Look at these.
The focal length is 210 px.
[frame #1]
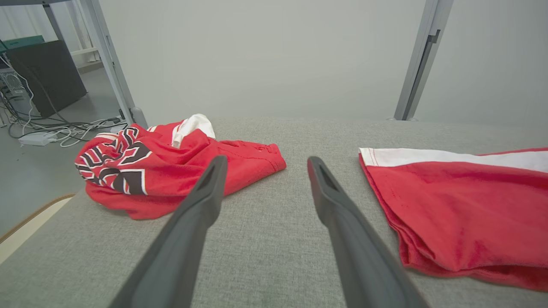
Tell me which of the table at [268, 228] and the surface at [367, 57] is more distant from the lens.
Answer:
The surface at [367, 57]
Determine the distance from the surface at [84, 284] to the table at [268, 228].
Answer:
Approx. 6.4 in
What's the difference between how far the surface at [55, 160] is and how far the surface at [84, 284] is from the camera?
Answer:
Approx. 31.7 in
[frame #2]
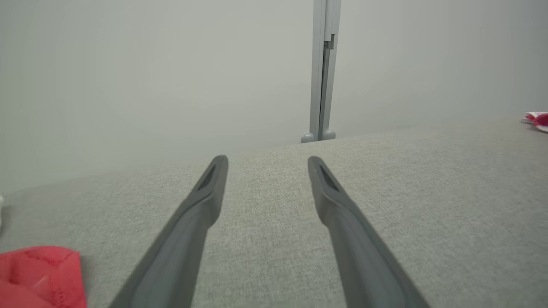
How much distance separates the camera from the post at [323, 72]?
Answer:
Approx. 22.0 in
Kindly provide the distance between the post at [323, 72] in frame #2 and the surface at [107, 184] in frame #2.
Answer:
Approx. 20.5 in
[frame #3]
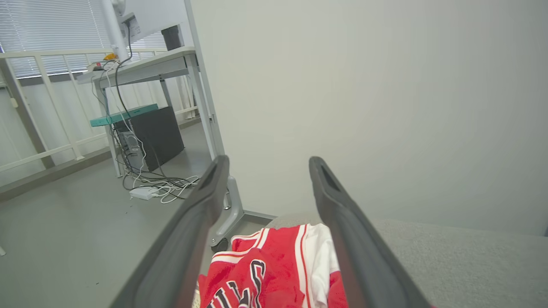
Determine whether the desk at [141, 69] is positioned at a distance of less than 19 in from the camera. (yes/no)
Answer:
No
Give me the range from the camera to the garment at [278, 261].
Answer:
Approx. 11.5 in
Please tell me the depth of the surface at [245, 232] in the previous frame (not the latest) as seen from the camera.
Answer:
Approx. 6.6 in
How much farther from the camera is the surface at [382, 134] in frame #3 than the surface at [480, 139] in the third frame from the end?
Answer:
9.2 in
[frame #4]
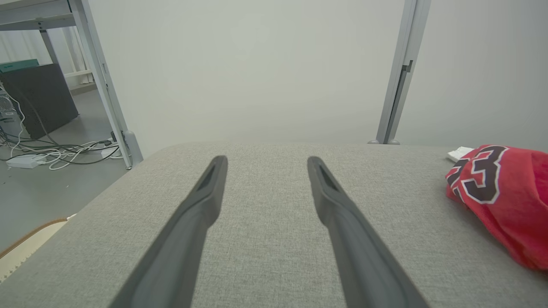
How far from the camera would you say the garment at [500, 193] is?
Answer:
Approx. 7.6 in
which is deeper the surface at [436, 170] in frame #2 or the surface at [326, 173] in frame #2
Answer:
The surface at [436, 170] in frame #2
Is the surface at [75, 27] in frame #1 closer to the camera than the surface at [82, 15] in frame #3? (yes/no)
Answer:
No
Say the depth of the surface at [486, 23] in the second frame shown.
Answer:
Approx. 21.7 in
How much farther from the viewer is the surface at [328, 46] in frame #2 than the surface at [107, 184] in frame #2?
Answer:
Approx. 10.6 in
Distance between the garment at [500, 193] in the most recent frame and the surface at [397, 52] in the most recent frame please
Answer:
Approx. 21.0 in
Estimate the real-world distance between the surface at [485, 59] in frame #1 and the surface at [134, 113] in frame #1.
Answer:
Approx. 47.1 in
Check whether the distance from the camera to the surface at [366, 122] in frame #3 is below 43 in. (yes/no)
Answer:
Yes
